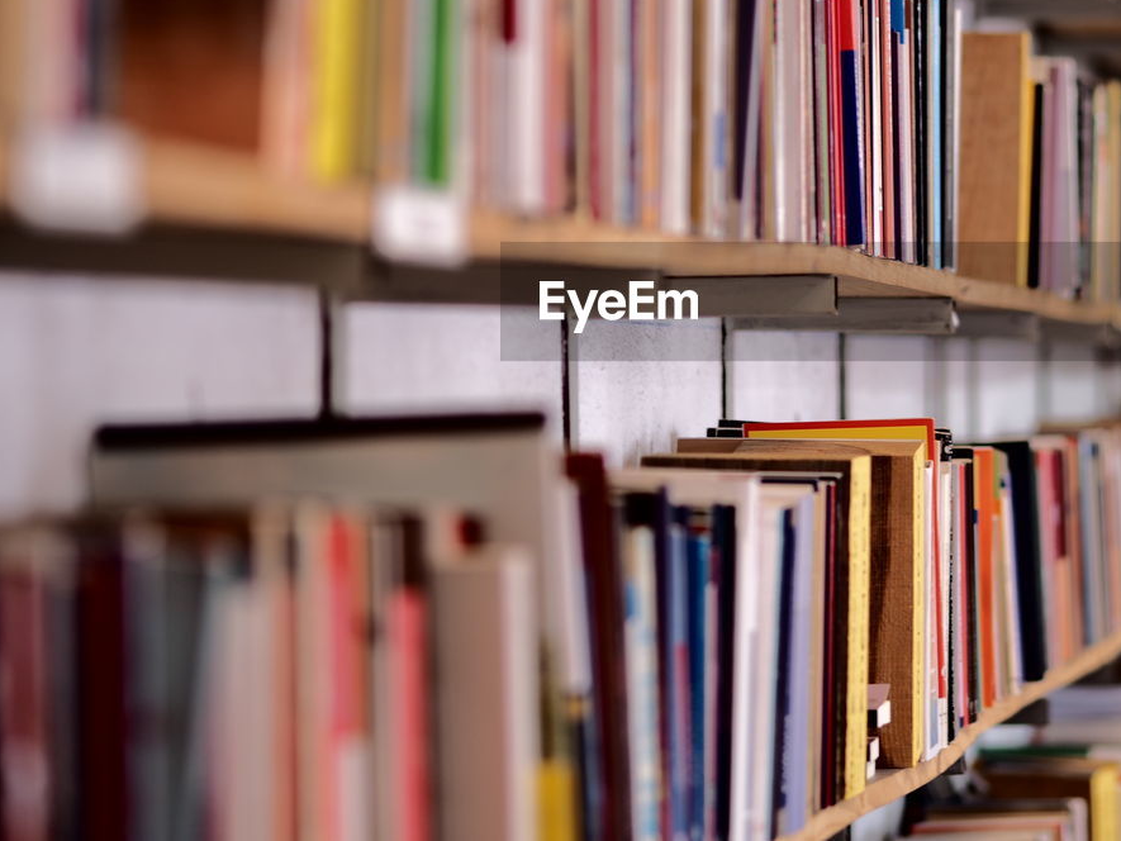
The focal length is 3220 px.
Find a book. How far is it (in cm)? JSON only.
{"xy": [845, 594], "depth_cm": 218.9}
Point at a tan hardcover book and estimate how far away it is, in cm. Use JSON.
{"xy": [883, 573], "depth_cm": 235.9}
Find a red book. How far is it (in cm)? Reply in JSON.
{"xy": [343, 674], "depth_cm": 161.4}
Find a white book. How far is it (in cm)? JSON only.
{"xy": [712, 51], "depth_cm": 198.0}
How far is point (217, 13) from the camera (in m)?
1.554
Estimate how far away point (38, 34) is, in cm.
147.3
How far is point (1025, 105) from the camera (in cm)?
285.0
